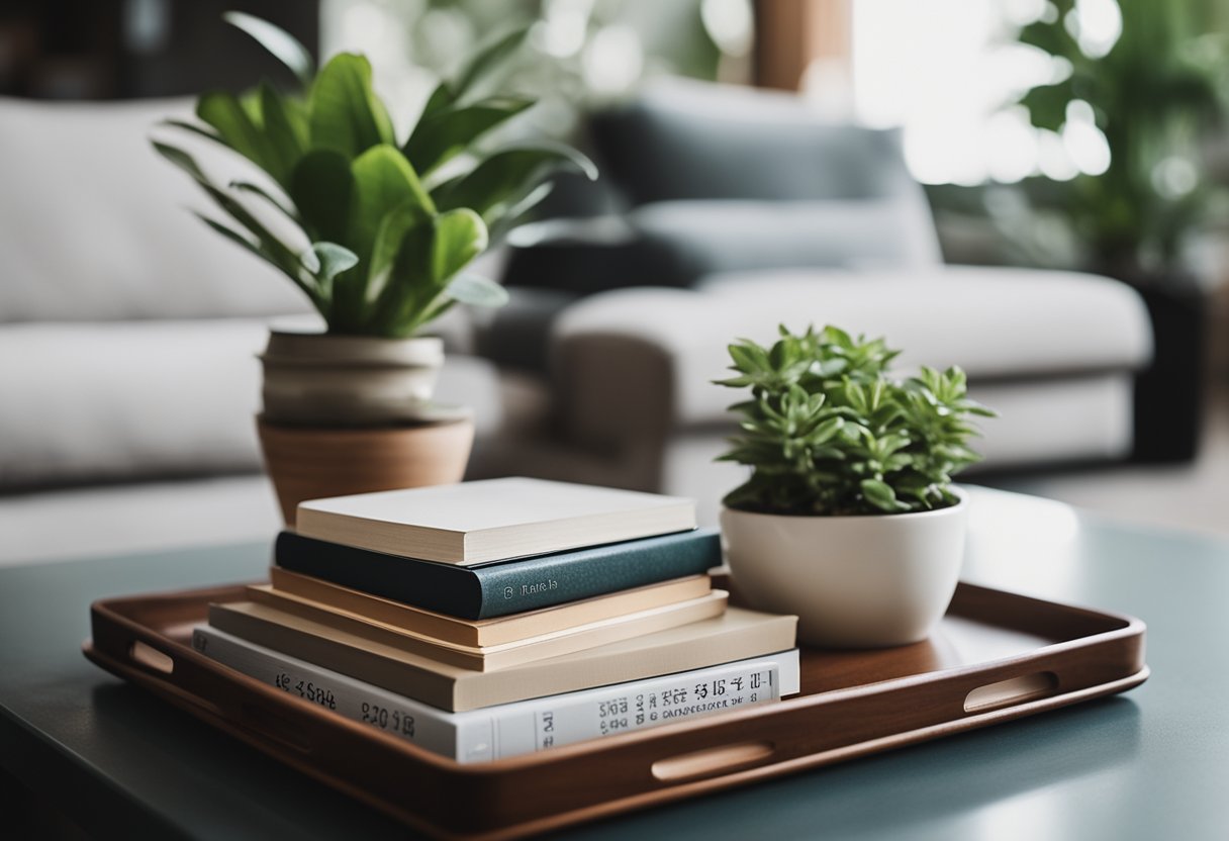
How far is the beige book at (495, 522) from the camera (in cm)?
59.7
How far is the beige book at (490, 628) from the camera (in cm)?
56.4
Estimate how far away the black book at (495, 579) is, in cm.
56.7
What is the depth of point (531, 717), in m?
0.53
